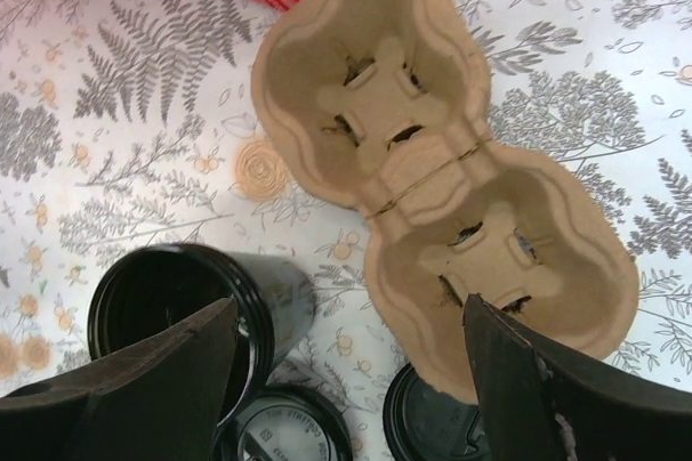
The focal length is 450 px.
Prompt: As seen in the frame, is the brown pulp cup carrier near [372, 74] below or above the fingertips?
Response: The brown pulp cup carrier near [372, 74] appears above the fingertips in the frame.

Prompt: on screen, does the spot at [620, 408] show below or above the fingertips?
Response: The spot at [620, 408] appears below the fingertips in the image.

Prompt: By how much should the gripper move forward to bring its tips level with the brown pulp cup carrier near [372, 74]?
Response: That'd be 15.2 centimetres.

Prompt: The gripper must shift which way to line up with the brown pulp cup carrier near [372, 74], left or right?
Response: Right for the brown pulp cup carrier near [372, 74].

